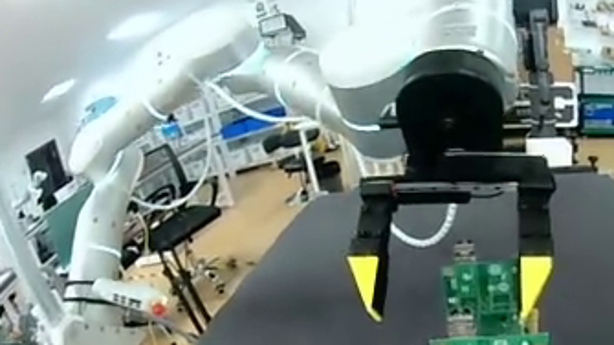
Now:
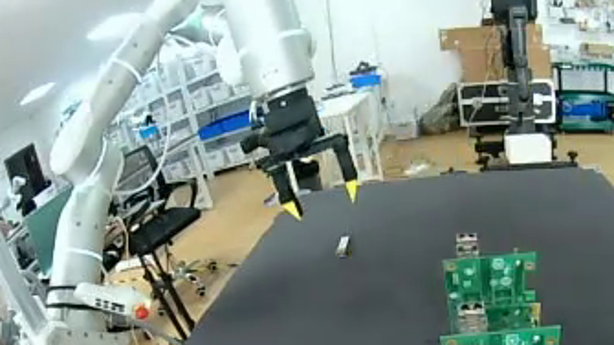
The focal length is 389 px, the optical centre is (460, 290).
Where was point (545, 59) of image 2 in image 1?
[567, 63]
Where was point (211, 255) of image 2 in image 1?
[231, 253]
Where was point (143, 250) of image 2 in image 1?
[163, 247]
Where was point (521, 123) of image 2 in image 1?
[542, 127]
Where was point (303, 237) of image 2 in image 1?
[316, 239]
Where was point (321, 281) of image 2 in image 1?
[333, 282]
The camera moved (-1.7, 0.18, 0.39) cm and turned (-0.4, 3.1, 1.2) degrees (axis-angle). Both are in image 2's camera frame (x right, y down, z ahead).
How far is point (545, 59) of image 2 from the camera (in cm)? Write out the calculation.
Match in image 1: (567, 63)
Lens distortion: too large to triangulate
Estimated depth ≈ 296.8 cm
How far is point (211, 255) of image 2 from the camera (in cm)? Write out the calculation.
Match in image 1: (231, 253)
Lens distortion: too large to triangulate
Estimated depth ≈ 233.4 cm
